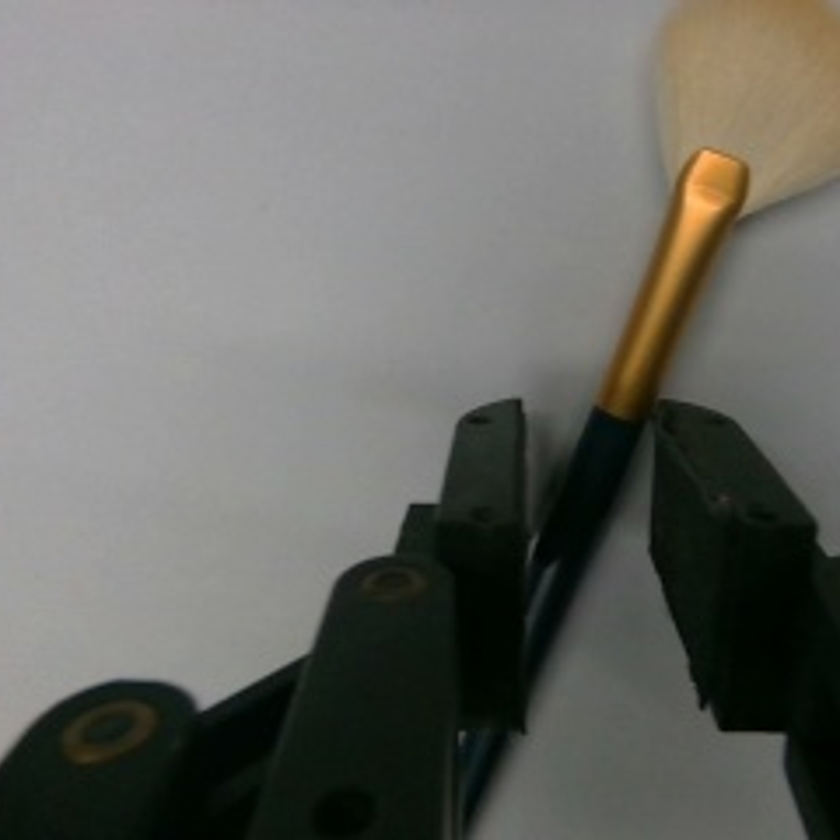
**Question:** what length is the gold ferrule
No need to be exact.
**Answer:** 35 mm

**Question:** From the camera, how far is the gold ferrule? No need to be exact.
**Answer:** 95 mm

